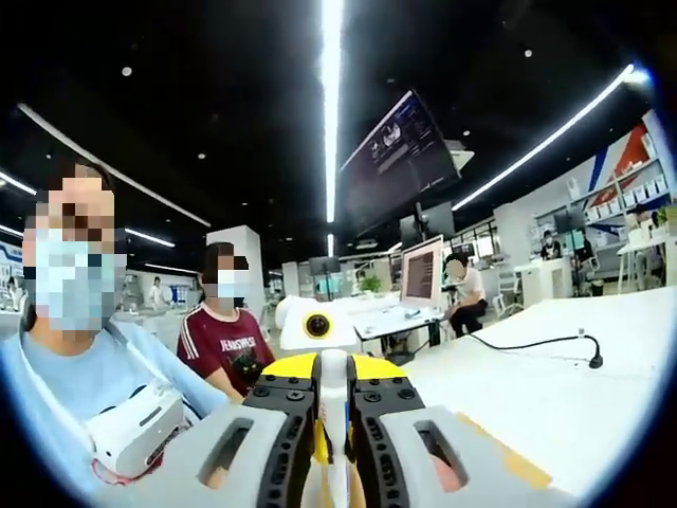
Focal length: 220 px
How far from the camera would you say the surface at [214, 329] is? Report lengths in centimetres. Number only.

61.7

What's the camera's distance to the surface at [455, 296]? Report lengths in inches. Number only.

83.8

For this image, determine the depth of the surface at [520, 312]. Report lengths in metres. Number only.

0.699

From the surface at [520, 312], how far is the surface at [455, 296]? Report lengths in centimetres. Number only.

152.2

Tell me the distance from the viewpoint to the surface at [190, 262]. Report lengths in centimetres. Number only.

485.4

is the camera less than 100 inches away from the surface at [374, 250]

no

